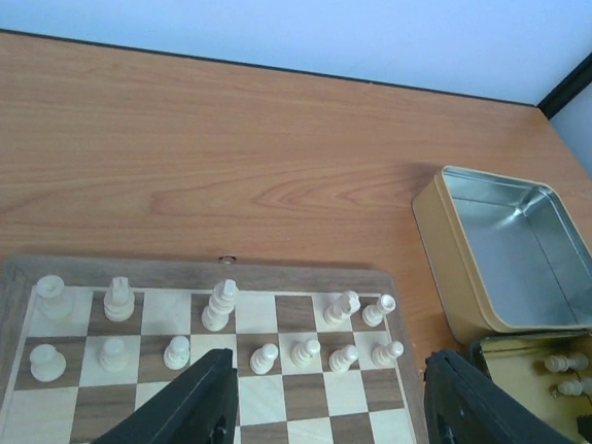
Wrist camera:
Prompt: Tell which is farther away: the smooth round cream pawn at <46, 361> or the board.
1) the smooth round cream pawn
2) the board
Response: 2

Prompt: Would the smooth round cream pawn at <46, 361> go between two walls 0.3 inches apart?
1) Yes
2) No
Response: 2

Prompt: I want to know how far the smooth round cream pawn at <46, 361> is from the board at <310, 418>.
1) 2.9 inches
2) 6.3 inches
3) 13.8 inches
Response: 2

